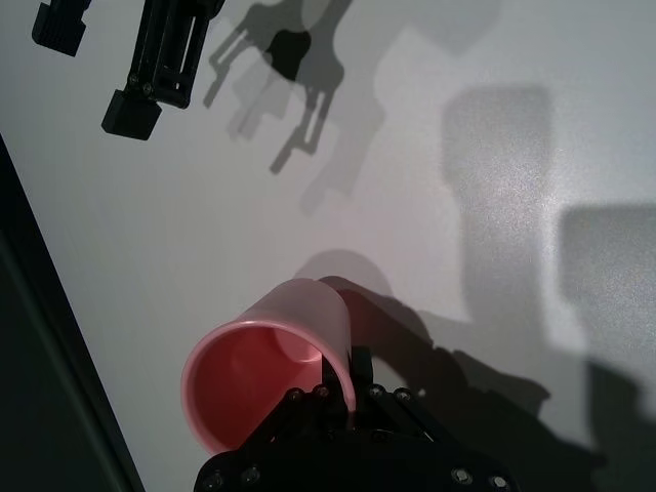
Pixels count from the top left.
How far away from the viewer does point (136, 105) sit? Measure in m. ~0.170 meters
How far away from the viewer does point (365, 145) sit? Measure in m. ~0.242 meters
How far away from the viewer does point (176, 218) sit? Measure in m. ~0.330 meters
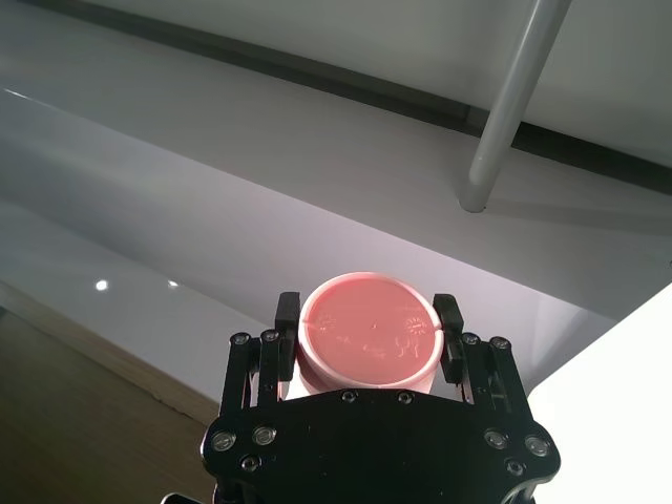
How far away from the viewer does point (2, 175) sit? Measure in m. ~1.314 meters
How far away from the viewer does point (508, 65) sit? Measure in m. ~0.578 meters
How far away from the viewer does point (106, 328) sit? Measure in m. ~1.165 meters
